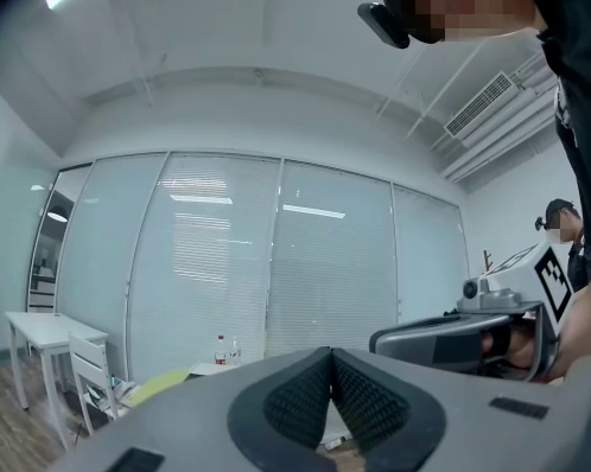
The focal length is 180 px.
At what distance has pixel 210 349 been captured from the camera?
44.25 inches

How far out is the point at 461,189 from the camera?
6.084ft

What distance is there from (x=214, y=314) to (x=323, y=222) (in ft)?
3.651

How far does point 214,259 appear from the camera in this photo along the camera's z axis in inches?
52.65

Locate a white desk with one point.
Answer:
(44,335)

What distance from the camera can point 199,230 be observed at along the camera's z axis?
1.400 meters

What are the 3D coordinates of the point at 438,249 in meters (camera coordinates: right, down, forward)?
(1.478, 0.105, 1.499)

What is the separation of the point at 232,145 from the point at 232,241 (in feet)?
3.155

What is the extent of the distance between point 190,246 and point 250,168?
830 millimetres

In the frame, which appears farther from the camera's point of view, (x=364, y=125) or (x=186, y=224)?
(x=364, y=125)

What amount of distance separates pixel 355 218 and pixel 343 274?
0.517 meters

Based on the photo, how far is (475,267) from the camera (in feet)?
4.801

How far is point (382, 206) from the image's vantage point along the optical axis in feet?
5.233

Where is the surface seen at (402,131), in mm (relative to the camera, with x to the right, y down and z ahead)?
(1400, -1511, 2052)

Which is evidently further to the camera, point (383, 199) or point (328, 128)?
point (328, 128)

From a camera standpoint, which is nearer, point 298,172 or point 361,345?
point 361,345

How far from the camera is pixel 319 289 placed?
130.4cm

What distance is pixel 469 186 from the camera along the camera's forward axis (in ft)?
5.955
